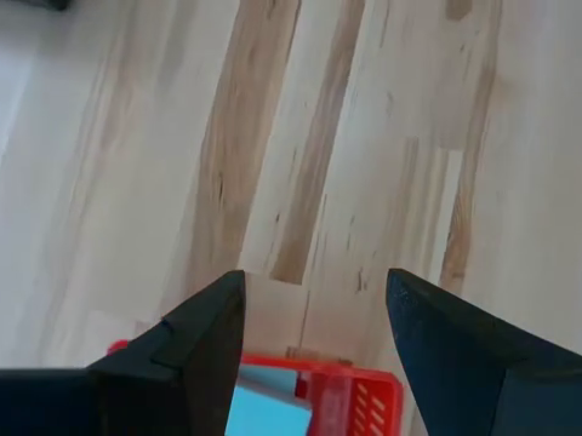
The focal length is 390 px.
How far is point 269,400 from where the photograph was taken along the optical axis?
221mm

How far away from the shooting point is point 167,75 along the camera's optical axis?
10.95 inches

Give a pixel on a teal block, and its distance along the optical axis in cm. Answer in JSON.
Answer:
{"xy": [264, 407], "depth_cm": 22.1}

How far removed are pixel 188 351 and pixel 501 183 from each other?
0.265m

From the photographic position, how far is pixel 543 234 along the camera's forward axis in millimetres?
265

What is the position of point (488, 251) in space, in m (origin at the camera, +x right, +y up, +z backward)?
(0.132, -0.022, -0.264)

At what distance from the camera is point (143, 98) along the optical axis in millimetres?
276

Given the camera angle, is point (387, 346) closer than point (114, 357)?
No

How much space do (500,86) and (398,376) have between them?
21.1 centimetres

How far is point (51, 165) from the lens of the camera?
0.271 m

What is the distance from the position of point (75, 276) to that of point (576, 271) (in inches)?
13.25

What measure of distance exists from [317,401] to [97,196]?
201 millimetres

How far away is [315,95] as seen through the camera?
10.87 inches

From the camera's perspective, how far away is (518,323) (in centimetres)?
25.8

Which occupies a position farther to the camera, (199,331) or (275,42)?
(275,42)

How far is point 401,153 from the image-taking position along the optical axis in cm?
27.1

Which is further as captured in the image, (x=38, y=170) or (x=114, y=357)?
(x=38, y=170)

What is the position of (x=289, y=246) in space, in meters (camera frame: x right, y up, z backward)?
(-0.001, -0.019, -0.264)
